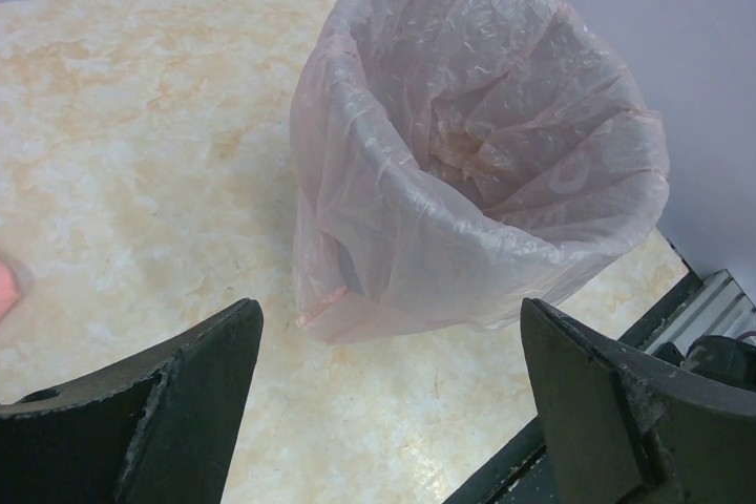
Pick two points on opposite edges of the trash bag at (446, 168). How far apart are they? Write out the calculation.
Actual size ≈ 26.4 cm
Opposite edges: (296, 172), (668, 163)
Size in pixels = √((668 - 296)² + (172 - 163)²) = 372 px
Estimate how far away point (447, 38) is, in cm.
36.5
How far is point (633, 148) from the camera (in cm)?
33.2
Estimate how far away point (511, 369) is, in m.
0.53
